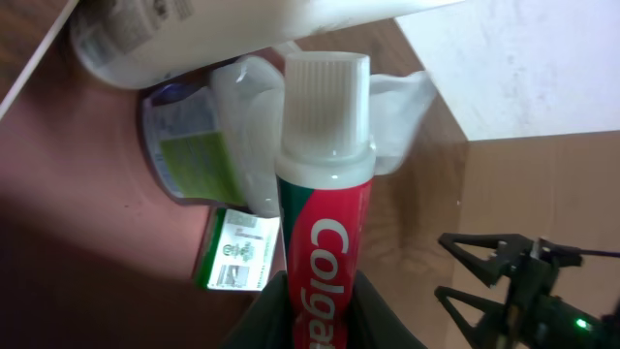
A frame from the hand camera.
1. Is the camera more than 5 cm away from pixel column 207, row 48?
yep
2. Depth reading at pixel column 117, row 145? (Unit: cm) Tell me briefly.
It's roughly 19 cm from the lens.
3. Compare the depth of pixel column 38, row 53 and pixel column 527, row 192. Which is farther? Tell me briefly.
Pixel column 527, row 192, I'd say.
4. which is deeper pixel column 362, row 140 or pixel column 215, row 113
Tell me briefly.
Pixel column 215, row 113 is farther.
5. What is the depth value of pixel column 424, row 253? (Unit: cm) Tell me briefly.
57 cm, roughly.
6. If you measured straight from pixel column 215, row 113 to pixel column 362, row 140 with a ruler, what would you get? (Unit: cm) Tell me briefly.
It comes to 9 cm.
